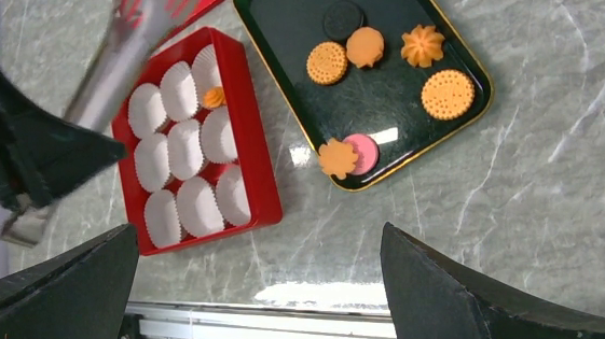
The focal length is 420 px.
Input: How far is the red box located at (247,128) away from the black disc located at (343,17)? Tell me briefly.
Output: Roughly 6.5 inches in a straight line.
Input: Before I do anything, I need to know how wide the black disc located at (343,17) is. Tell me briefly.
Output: 1.8 inches wide.
